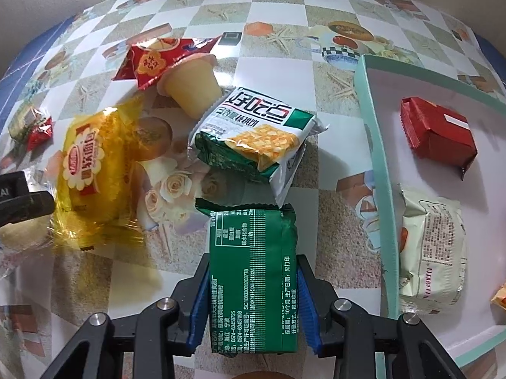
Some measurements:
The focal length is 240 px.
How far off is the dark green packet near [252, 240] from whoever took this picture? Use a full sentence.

From where the picture was taken, the dark green packet near [252, 240] is about 4 inches away.

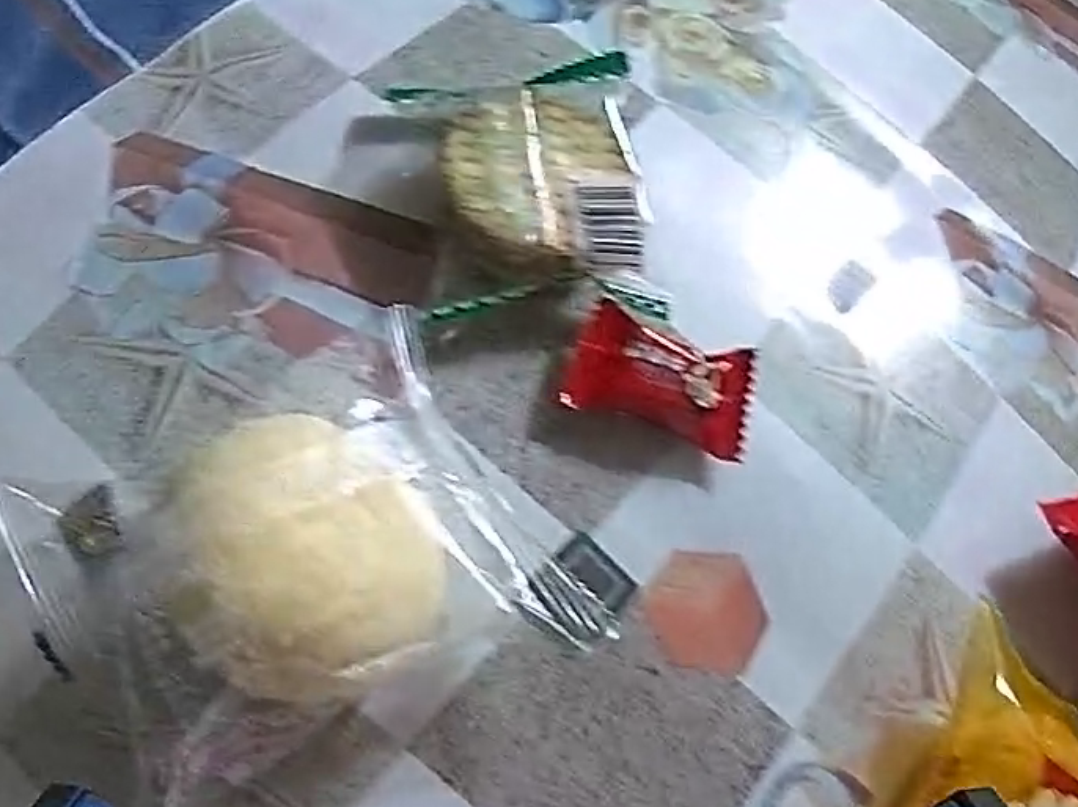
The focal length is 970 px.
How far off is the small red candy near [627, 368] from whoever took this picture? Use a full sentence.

From where the picture was taken, the small red candy near [627, 368] is about 9 inches away.

